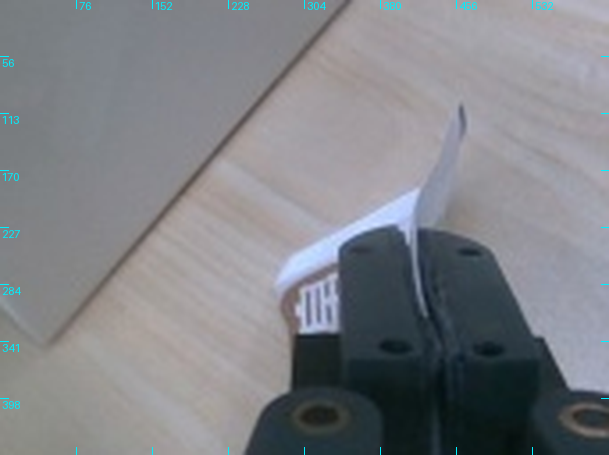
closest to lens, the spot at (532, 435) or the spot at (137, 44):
the spot at (532, 435)
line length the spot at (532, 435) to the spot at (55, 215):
93mm
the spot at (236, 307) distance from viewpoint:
140mm
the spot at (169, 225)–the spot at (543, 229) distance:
72mm
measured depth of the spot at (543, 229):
127mm
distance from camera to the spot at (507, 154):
137mm
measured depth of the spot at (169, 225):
155mm
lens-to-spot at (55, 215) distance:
134mm
